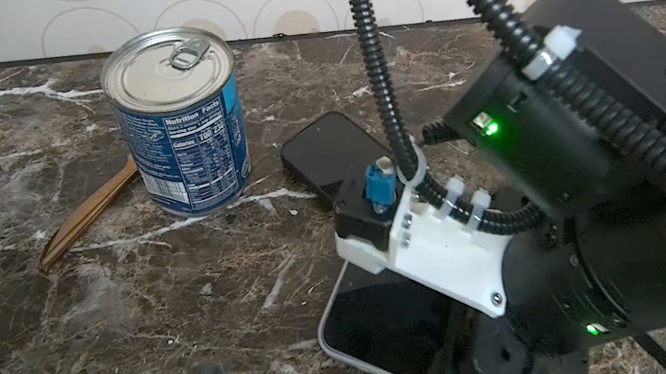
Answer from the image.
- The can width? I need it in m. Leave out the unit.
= 0.079
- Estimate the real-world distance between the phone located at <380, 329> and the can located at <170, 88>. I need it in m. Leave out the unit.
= 0.207
